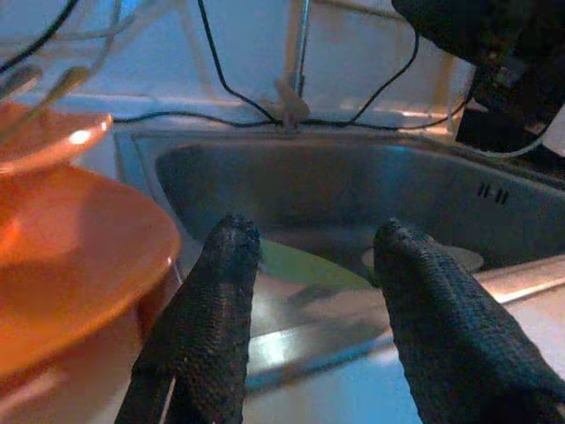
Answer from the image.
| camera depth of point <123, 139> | 404 millimeters |
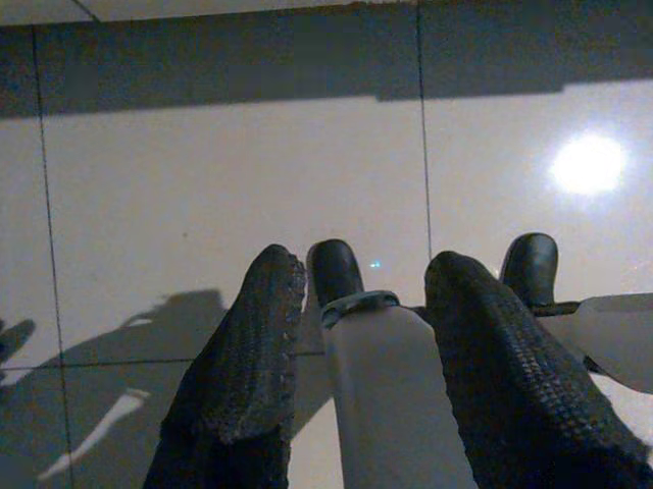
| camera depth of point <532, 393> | 62 millimeters |
